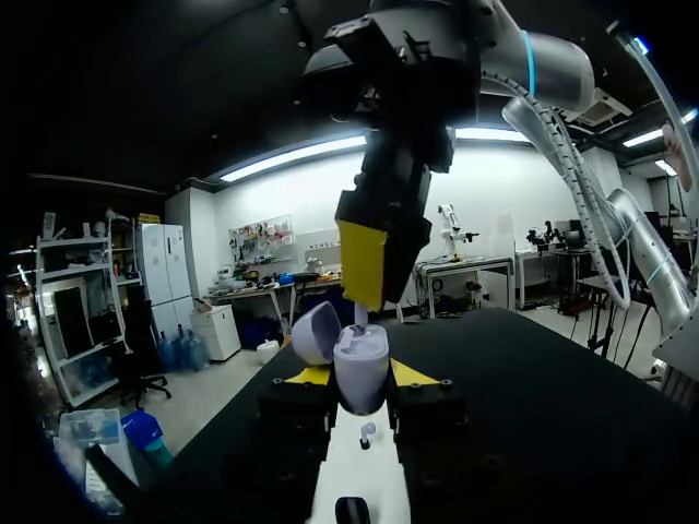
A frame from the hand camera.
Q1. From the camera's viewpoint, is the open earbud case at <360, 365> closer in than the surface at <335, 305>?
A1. Yes.

